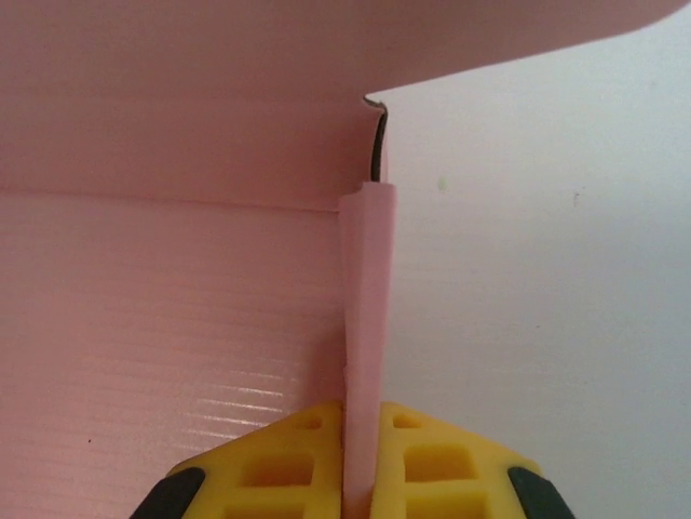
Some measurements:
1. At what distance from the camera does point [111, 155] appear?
In this image, the depth of point [111, 155] is roughly 10.5 cm.
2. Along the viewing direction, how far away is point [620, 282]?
In this image, the depth of point [620, 282] is roughly 12.2 cm.
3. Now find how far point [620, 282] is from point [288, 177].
As the crow flies, point [288, 177] to point [620, 282] is 10.0 cm.
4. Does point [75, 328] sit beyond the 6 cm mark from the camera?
yep
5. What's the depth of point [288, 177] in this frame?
In this image, the depth of point [288, 177] is roughly 10.9 cm.
